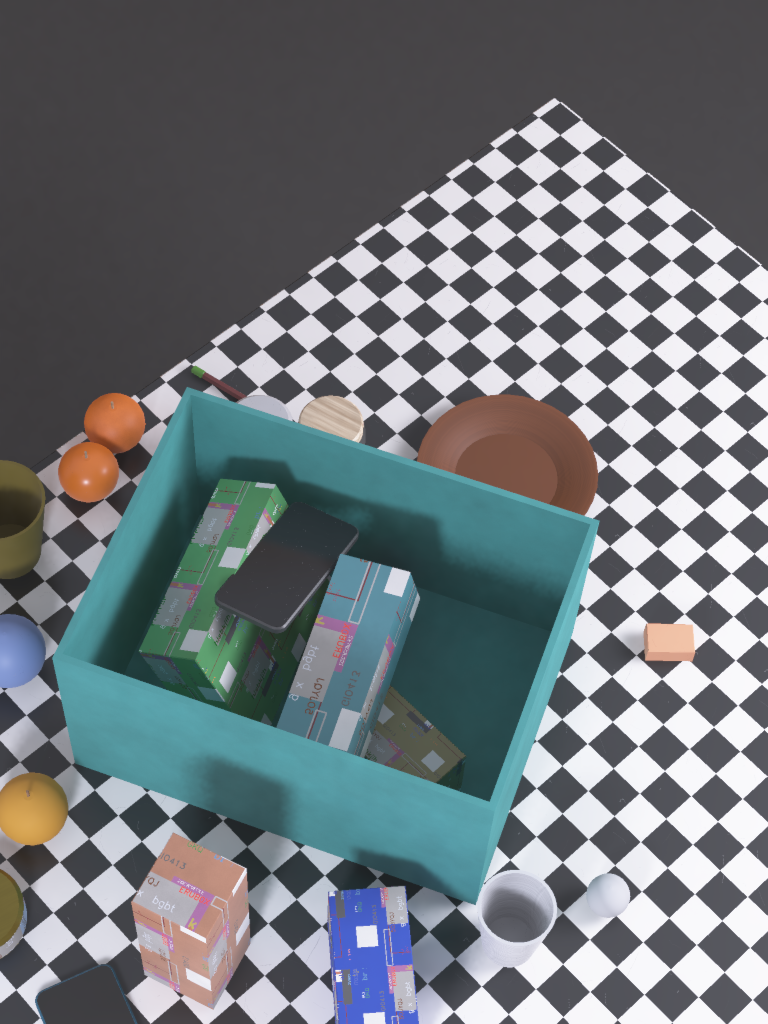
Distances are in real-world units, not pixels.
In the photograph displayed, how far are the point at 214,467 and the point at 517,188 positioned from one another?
0.552 m

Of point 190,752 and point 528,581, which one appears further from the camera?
point 528,581

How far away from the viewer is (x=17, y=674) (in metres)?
2.020

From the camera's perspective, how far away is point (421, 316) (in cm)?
230.8

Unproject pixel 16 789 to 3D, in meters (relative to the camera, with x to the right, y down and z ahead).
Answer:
(-0.334, 0.252, 1.948)

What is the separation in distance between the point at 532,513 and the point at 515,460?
0.274 metres

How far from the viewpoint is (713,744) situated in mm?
2061

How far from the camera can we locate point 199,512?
7.100 feet

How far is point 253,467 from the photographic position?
2.052 m

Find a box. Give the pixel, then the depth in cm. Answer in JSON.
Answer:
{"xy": [214, 636], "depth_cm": 192.1}

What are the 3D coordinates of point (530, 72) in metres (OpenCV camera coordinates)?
(0.231, -0.693, 3.385)

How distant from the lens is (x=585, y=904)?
1.974 metres

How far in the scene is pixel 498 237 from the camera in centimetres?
236.6

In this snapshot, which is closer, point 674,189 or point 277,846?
point 277,846

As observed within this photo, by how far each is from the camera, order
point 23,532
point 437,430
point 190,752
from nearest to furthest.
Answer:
point 190,752 < point 23,532 < point 437,430

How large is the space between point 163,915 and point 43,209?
1681 mm

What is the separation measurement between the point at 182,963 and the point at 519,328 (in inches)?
31.95

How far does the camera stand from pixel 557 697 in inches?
81.93
